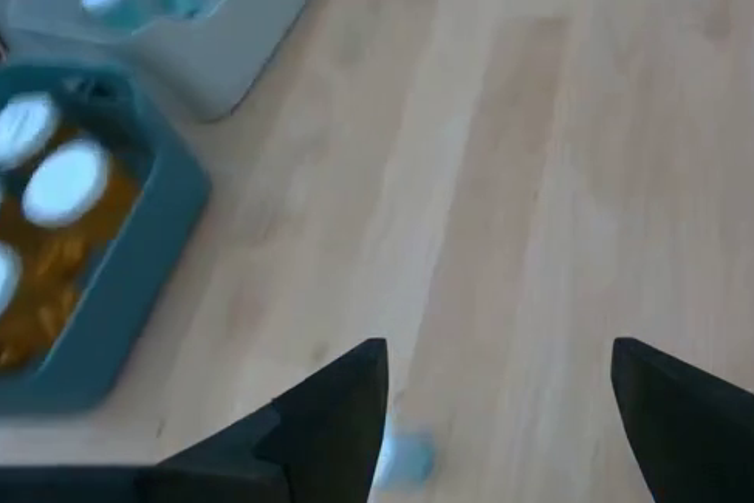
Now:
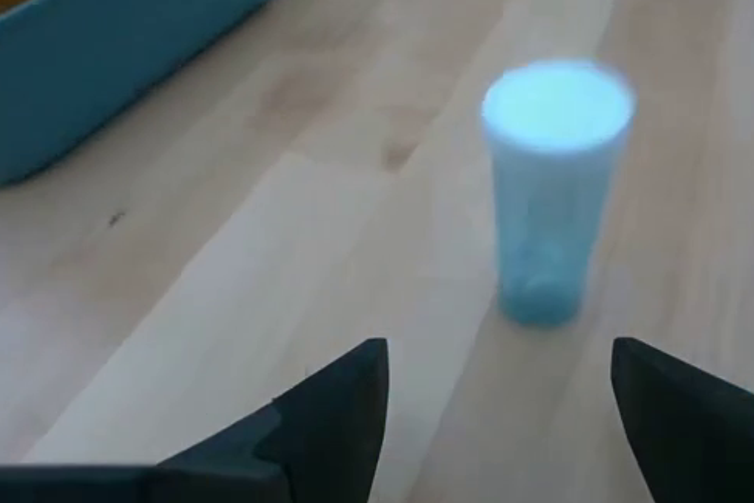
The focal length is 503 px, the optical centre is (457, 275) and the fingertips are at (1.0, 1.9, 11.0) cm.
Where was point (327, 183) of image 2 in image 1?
[282, 383]
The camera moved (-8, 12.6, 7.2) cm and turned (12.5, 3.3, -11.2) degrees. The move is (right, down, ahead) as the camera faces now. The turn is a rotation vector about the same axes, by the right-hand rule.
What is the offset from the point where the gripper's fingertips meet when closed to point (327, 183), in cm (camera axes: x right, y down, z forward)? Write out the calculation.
Match in image 1: (282, 383)
Lens distortion: small
Without the rotation = (282, 383) rotated by (-12.5, -3.3, 11.2) degrees = (205, 465)
Shift in y = 465 - 183 = 282 px
Pixels from centre = 465 - 275 = 190 px
Depth = (focal length * move down - pixels from centre * move ahead) / shift = (503 * 12.6 - 190 * 7.2) / 282 = (6337.8 - 1368) / 282 = 4969.8 / 282 = 17.6 cm
Right of the camera = (x - centre x) * depth / focal length = (327 - 457) * 17.6 / 503 = -4.5 cm
Down from the camera = (y - centre y) * depth / focal length = (183 - 275) * 17.6 / 503 = -3.2 cm
From the fingertips = (right, down, depth) - fingertips = (-4.5, -3.2, 17.6) - (1.0, 1.9, 11.0) = (-5.5, -5.1, 6.6) cm
Would the fingertips close on that exact spot? no
